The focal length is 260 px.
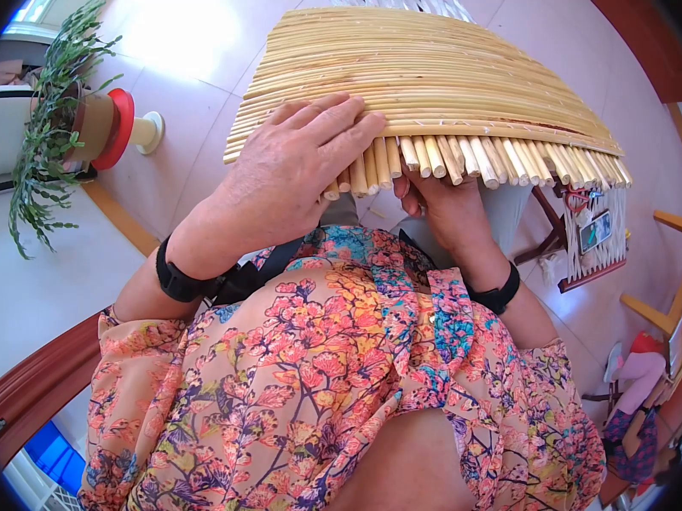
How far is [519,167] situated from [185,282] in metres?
0.28

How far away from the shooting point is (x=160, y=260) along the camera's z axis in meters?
0.18

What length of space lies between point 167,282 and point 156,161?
91.1cm

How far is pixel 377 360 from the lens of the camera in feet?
0.51

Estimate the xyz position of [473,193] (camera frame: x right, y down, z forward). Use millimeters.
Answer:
(118, -55, 207)

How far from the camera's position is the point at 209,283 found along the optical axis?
0.677ft

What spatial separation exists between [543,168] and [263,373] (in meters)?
0.25

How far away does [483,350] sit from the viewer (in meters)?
0.17

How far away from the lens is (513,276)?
24.3cm

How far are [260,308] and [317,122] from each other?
0.13m

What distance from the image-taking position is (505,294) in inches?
9.49

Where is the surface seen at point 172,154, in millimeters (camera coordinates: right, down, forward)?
(-665, -397, 821)

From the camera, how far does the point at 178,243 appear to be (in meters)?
0.17

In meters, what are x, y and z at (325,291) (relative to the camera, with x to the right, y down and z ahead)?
(-0.010, 0.025, 0.181)

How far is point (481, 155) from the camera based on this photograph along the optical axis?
17.1 centimetres

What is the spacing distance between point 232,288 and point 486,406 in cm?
21.1

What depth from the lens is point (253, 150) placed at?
15.8 centimetres
